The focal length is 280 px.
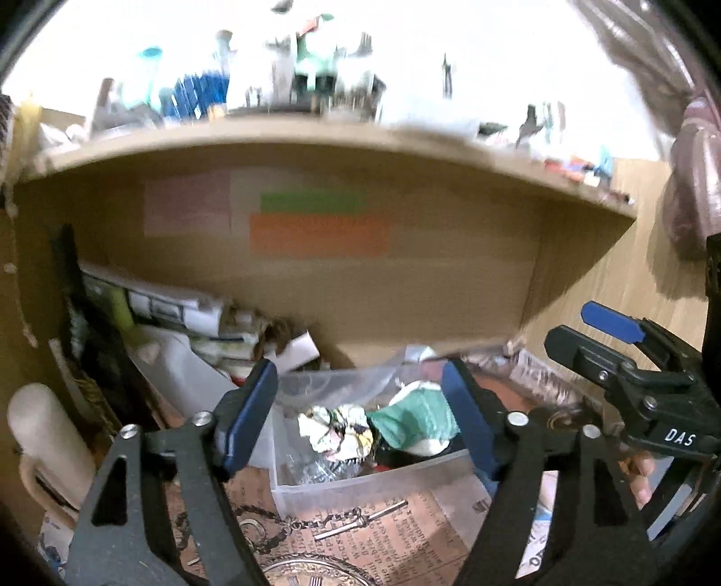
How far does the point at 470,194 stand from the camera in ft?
1.328

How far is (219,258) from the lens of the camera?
14.20 inches

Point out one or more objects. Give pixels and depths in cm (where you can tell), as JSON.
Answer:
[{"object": "white roll", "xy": [45, 433]}, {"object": "wooden shelf", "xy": [315, 140], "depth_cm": 15.3}, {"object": "clear plastic bin", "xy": [360, 489]}]

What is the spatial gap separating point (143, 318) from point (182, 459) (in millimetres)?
269

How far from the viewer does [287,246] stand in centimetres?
37.9

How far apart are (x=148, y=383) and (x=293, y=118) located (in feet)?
0.886

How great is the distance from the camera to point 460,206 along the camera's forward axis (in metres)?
0.409

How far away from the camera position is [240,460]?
0.222 feet

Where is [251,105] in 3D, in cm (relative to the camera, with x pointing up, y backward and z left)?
(11.8, -13.6, 6.9)

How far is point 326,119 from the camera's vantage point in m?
0.145

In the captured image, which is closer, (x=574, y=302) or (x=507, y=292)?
(x=574, y=302)

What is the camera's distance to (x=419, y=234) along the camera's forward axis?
41.4 cm

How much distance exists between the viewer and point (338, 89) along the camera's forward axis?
0.225m

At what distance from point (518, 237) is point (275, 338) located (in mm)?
452

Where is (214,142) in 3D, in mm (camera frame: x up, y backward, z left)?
(96, -141, 94)

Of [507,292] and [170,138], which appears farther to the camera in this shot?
[507,292]

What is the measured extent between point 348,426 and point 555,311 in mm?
426

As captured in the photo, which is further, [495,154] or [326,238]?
[326,238]
